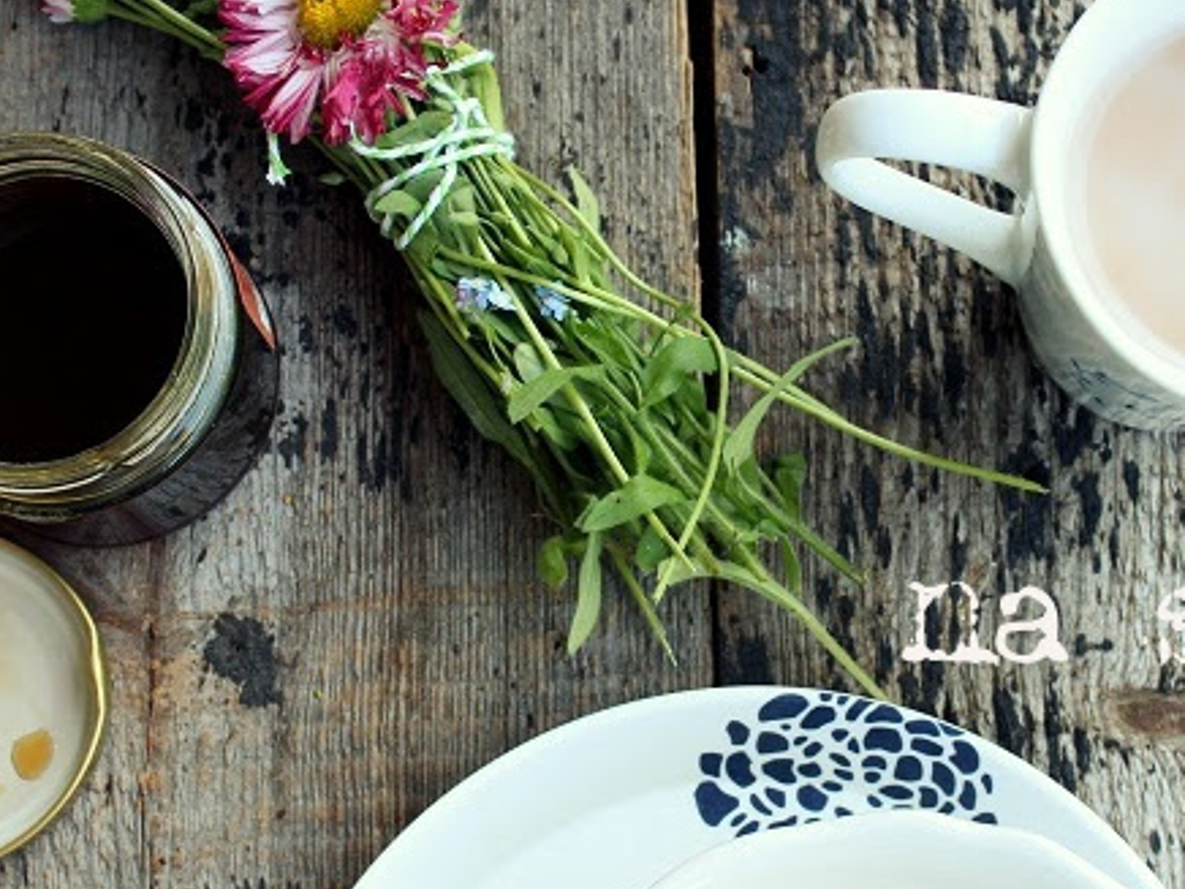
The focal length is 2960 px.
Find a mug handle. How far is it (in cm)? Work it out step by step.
Pixel: (933, 145)
Edges: (824, 112), (1020, 227)
Apparent size = sqrt((1020 - 824)^2 + (227 - 112)^2) = 227 px
Actual size: about 4.4 cm
Depth = focal length * actual size / apparent size = 2960 * 4.4 / 227 = 57.4 cm
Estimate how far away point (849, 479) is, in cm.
65.0
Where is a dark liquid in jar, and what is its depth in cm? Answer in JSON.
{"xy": [58, 322], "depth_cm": 60.9}
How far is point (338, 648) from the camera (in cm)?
65.0
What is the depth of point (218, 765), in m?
0.650
